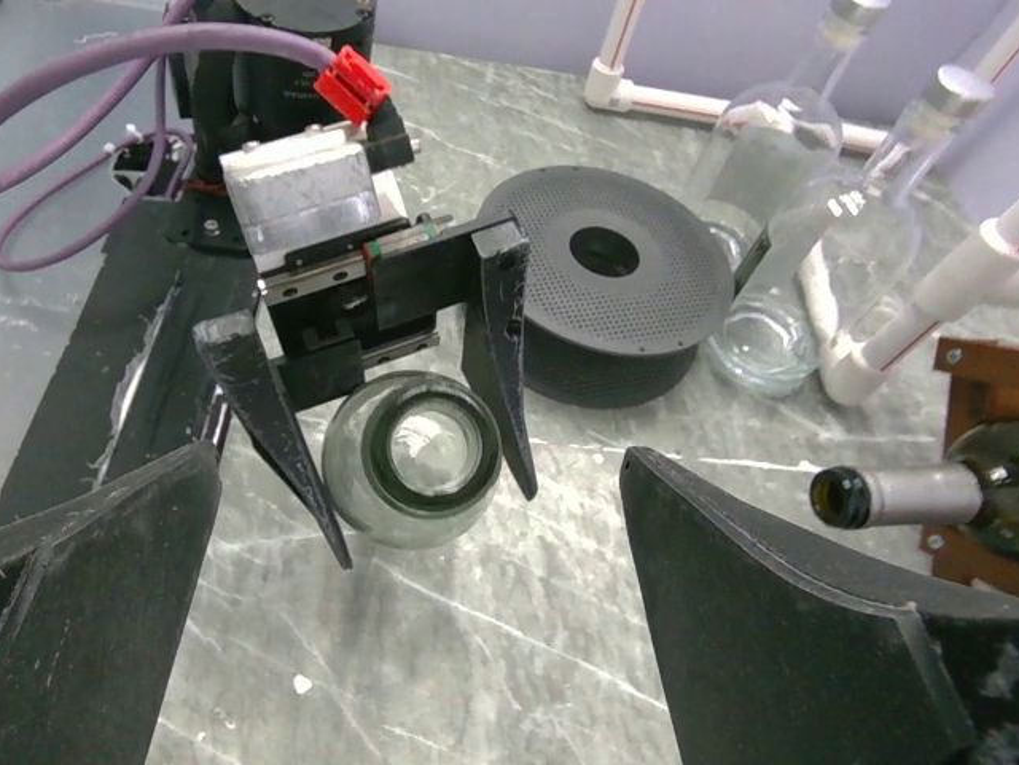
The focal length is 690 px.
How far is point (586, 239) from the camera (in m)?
0.536
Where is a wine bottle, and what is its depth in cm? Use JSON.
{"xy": [1013, 486], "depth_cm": 31.2}
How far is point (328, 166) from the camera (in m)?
0.201
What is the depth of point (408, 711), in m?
0.373
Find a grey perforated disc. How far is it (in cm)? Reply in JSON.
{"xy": [629, 270], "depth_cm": 53.3}
